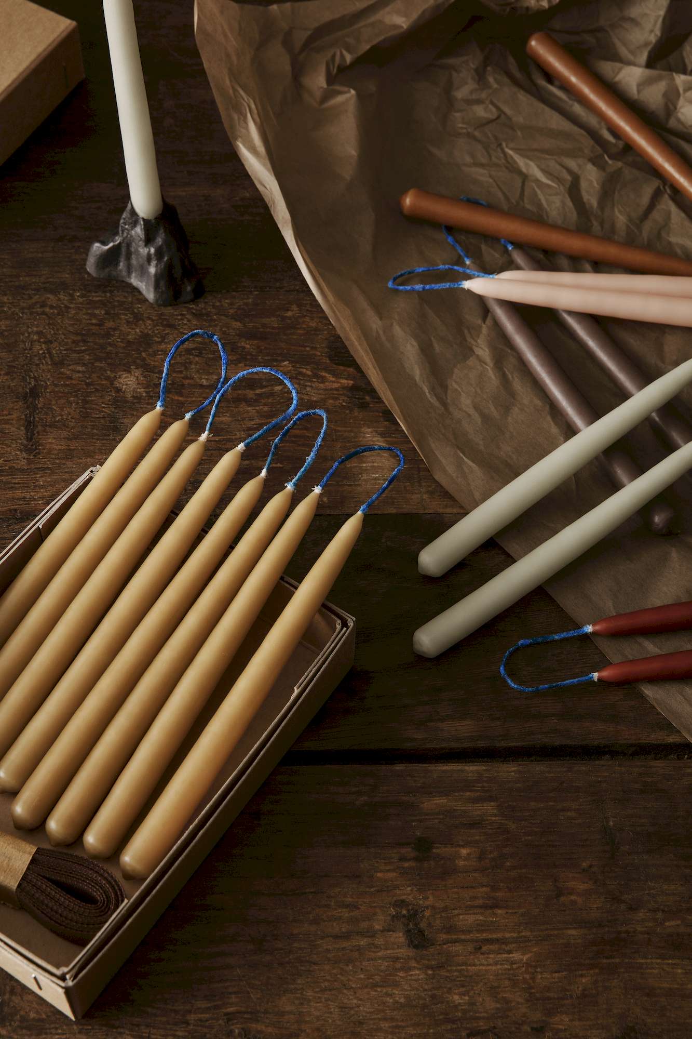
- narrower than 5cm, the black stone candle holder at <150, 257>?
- no
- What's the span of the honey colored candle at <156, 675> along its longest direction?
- It comes to about 21.6cm.
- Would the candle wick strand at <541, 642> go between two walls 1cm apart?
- no
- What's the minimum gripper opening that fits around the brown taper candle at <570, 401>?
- I'd put it at 1.5cm.
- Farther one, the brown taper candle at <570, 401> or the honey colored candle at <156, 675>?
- The brown taper candle, I'd say.
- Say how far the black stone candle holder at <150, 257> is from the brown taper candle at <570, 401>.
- I'd say 24.2cm.
